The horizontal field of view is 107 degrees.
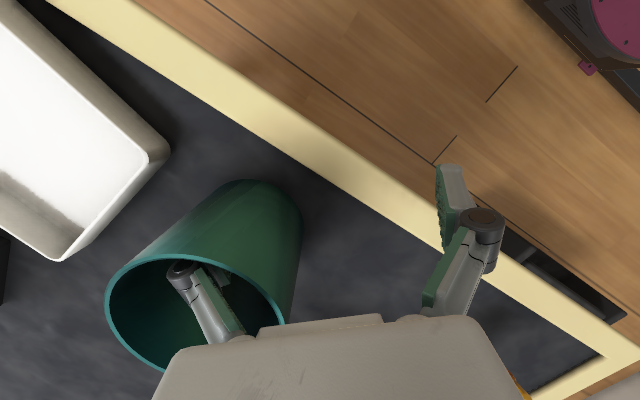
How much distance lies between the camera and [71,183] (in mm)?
196

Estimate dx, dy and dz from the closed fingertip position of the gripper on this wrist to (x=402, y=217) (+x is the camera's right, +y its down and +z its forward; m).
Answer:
(0.063, 0.013, 0.036)

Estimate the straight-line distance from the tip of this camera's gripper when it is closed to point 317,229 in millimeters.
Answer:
58

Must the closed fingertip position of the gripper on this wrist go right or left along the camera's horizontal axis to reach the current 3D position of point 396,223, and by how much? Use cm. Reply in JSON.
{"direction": "right", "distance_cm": 5.9}

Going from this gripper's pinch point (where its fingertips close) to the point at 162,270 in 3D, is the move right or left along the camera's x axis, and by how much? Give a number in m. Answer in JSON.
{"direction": "left", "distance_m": 0.107}

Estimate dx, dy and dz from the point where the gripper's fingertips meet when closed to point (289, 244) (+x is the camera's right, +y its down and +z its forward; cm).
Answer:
(-2.3, 2.8, -0.4)

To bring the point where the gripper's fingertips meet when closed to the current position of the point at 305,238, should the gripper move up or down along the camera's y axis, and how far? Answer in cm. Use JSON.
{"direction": "down", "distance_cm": 3.3}

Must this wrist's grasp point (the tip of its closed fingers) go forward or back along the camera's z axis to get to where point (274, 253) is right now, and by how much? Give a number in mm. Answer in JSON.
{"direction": "back", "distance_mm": 26}

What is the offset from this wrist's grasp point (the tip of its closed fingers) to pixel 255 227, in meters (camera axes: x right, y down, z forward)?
(-0.040, 0.015, -0.022)

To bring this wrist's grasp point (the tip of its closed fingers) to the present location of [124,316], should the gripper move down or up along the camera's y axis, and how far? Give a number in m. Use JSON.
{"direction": "down", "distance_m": 0.061}

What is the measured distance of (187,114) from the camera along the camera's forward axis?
0.18 m

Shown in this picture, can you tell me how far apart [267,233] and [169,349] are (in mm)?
91

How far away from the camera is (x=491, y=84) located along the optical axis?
0.80 meters

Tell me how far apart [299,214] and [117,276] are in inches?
4.69

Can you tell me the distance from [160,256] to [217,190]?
8.5 cm

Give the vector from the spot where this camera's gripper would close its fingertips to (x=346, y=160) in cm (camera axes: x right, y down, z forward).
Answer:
(1.6, -3.0, 1.9)

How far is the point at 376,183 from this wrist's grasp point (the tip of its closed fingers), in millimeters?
49

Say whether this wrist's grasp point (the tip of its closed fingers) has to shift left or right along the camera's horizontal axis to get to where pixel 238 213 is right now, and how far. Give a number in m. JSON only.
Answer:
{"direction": "left", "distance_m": 0.052}

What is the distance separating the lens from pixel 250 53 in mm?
785

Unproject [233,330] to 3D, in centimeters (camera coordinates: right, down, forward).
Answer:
(-3.1, 4.6, 8.5)
